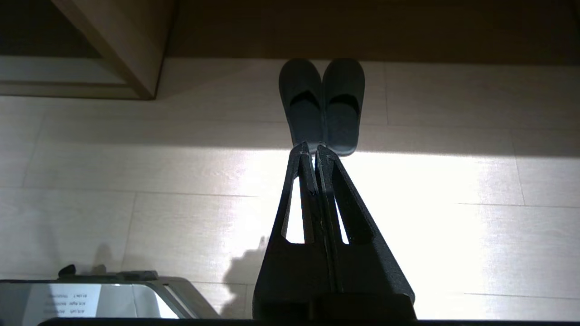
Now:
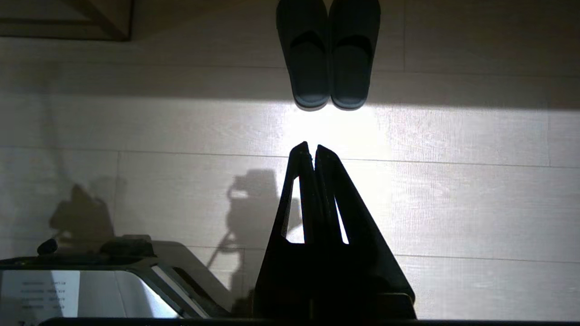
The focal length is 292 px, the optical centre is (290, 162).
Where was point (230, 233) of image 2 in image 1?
[233, 269]
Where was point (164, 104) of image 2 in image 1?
[180, 152]
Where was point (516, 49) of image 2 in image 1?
[481, 106]
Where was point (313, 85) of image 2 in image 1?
[310, 135]
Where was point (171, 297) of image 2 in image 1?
[181, 311]
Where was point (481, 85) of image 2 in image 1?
[455, 135]
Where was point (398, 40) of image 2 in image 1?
[381, 99]
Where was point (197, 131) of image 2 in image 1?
[207, 175]
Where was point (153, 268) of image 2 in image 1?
[165, 286]
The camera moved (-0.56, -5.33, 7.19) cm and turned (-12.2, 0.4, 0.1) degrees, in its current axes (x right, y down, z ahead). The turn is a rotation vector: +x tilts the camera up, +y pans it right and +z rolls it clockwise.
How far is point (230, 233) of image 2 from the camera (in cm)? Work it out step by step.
Same point in image 1: (233, 269)
Lens distortion: small
Corrected for the turn = (233, 269) rotated by (12.2, -0.4, -0.1) degrees = (234, 203)
Shift in y = 203 - 233 = -30 px
Pixels from centre = 203 - 162 = 41 px
Depth = (focal length · move down - pixels from centre · move ahead) / shift = (292 · (-5.33) - 41 · 7.19) / (-30) = (-1556.36 - 294.79) / (-30) = -1851.15 / (-30) = 61.7 cm
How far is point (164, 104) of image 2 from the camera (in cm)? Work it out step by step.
Same point in image 1: (180, 152)
Lens distortion: small
Corrected for the turn = (180, 152) rotated by (12.2, -0.4, -0.1) degrees = (174, 88)
Shift in y = 88 - 104 = -16 px
Pixels from centre = 88 - 162 = -74 px
Depth = (focal length · move down - pixels from centre · move ahead) / shift = (292 · (-5.33) - (-74) · 7.19) / (-16) = (-1556.36 - (-532.06)) / (-16) = -1024.3 / (-16) = 64.0 cm
